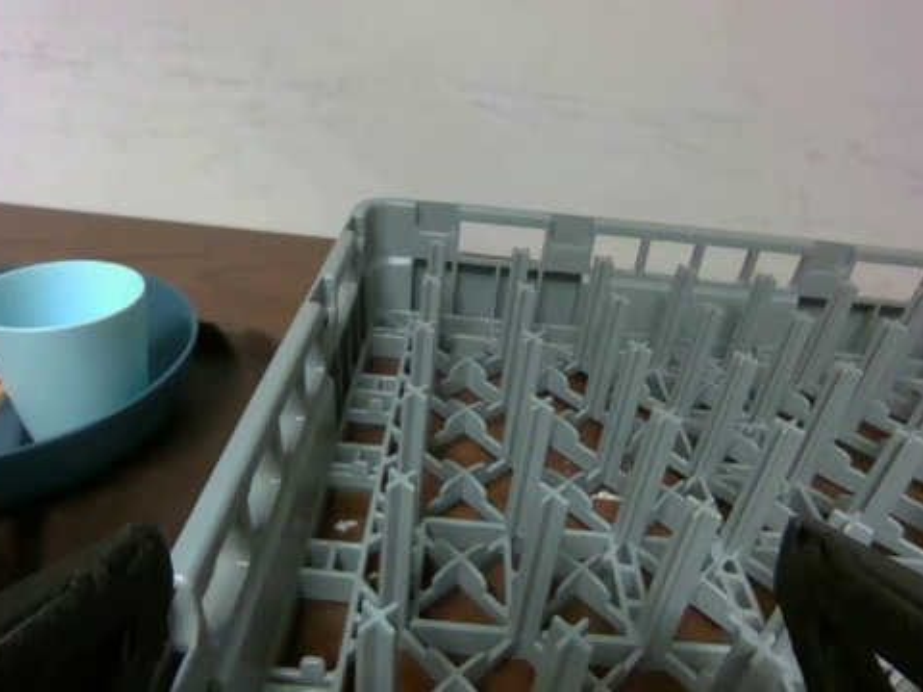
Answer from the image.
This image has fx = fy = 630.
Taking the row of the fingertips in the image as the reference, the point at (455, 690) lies below it.
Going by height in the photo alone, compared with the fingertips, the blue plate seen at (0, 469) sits higher.
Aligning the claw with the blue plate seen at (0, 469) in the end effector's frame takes 198 mm left and 89 mm down.
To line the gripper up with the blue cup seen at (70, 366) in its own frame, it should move 180 mm left and 57 mm down.
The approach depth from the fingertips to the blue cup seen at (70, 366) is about 182 mm.
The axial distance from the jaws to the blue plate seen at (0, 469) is 146 mm.
